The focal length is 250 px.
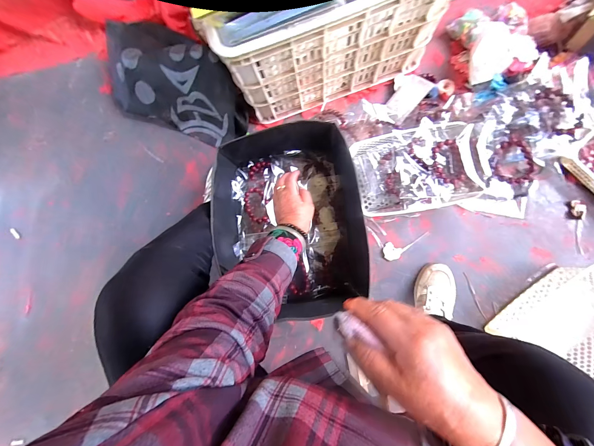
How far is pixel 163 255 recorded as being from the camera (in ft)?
1.297

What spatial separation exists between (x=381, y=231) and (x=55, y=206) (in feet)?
3.196

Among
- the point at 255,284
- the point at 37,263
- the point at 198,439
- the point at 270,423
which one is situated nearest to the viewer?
the point at 198,439

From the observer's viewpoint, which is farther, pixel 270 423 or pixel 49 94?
pixel 49 94

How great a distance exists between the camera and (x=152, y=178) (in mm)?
778

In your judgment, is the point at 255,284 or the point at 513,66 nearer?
the point at 255,284

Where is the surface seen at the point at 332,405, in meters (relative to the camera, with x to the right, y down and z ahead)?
(0.032, 0.164, 0.229)

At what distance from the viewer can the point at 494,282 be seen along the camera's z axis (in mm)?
673

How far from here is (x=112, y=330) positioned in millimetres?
313

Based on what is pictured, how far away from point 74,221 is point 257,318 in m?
0.773

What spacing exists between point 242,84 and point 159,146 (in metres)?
0.373

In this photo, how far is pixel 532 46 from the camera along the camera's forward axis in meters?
0.646

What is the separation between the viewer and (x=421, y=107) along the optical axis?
694 millimetres

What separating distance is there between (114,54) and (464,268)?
1108 mm

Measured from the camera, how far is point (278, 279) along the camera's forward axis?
390 millimetres

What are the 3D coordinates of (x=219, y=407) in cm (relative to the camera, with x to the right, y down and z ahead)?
(-5.6, 13.3, 18.3)

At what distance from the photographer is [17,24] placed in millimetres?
752

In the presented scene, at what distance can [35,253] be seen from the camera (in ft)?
2.614

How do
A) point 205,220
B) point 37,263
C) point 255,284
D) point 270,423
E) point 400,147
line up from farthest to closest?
point 37,263 > point 400,147 > point 205,220 > point 255,284 > point 270,423

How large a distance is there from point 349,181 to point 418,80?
1.160 feet

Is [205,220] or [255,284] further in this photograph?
[205,220]

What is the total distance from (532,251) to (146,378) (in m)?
0.878

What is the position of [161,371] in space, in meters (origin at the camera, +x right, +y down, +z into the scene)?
(-0.103, 0.113, 0.194)
